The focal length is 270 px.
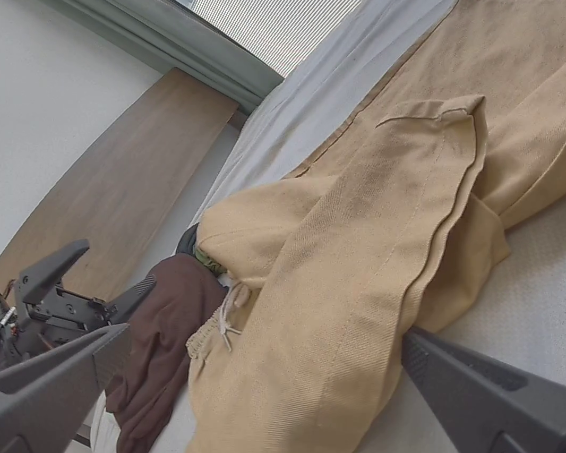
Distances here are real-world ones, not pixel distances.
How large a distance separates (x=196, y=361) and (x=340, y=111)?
36.5 cm

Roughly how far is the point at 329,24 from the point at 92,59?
1129mm

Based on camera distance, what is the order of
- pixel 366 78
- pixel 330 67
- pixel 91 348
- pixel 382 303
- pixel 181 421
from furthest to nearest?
1. pixel 330 67
2. pixel 366 78
3. pixel 181 421
4. pixel 382 303
5. pixel 91 348

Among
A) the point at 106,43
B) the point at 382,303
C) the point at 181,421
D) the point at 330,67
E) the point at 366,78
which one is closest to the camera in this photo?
the point at 382,303

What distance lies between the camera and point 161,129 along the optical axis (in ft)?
3.36

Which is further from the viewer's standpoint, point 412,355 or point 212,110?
point 212,110

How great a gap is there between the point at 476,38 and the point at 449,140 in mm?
150

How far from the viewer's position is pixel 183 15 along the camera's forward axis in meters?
0.94

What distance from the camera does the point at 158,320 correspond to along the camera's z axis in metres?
0.38

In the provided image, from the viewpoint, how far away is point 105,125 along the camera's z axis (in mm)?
957

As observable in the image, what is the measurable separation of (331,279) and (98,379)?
10.0cm

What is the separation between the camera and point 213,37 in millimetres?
1007

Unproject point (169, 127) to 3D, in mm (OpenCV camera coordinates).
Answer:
(-478, -409, 1047)

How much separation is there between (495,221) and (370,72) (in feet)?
1.04

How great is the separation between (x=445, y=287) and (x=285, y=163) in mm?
350

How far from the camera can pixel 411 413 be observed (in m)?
0.11

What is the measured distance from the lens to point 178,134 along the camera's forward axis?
3.476 feet

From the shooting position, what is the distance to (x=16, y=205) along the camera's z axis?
682mm

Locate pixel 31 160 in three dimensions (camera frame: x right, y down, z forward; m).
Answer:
(-0.920, -0.216, 0.746)

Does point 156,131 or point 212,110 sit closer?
point 156,131

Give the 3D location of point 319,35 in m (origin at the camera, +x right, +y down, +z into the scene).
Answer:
(0.173, -0.806, 1.003)

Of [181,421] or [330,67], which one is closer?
[181,421]

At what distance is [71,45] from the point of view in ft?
3.04
